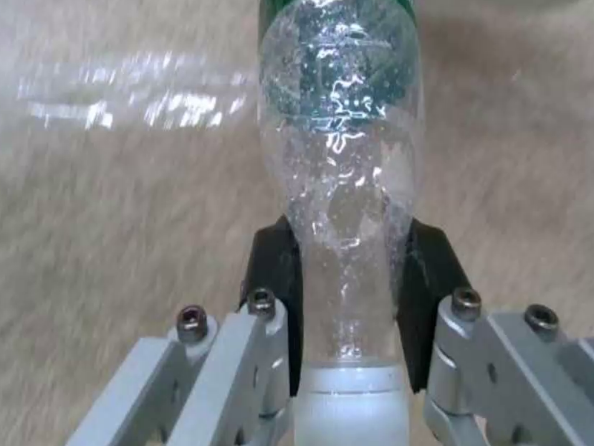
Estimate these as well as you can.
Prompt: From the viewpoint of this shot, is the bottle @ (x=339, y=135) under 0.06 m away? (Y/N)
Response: N

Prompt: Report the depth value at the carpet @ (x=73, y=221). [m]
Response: 0.201

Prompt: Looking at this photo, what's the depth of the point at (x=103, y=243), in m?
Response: 0.198

